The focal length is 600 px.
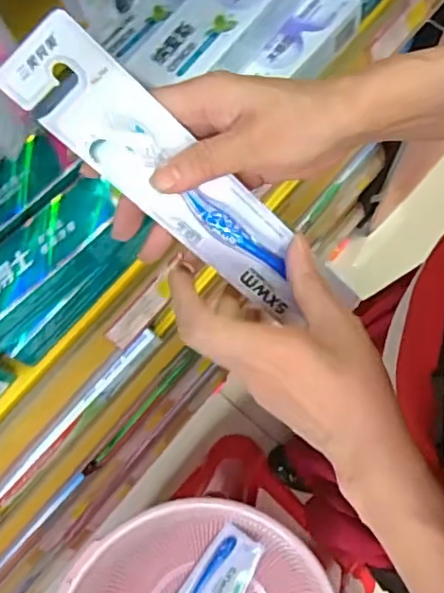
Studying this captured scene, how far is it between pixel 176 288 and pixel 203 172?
6.2 centimetres

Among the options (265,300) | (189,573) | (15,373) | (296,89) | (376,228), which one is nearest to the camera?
(296,89)

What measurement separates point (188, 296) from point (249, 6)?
264 mm

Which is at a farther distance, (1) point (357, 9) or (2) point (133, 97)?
(1) point (357, 9)

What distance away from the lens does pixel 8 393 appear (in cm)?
48.5

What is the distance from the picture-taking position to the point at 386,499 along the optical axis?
0.30 m

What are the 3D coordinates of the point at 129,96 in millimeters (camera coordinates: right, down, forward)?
(-45, -101, 299)

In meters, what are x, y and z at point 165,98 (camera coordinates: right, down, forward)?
(-0.028, -0.101, 0.302)

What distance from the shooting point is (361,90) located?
0.30 meters

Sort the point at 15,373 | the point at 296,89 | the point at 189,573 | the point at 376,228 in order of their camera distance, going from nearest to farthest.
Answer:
the point at 296,89 → the point at 15,373 → the point at 189,573 → the point at 376,228

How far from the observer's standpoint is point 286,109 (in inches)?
11.37

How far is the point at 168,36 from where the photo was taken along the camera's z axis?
0.45 metres

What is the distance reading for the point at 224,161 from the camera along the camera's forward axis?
298 millimetres

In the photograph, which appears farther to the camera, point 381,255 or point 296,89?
point 381,255

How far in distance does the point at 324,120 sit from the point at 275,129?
0.03 metres

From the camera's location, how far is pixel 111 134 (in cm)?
30.8

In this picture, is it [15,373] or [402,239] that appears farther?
[402,239]

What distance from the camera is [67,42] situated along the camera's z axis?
0.28m

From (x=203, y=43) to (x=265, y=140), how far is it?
0.641ft

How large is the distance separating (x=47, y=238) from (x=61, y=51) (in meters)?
0.17

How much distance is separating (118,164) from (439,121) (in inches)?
7.14

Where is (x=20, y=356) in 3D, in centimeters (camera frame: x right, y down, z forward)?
(-14.7, 4.2, 46.8)

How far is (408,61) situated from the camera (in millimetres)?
303
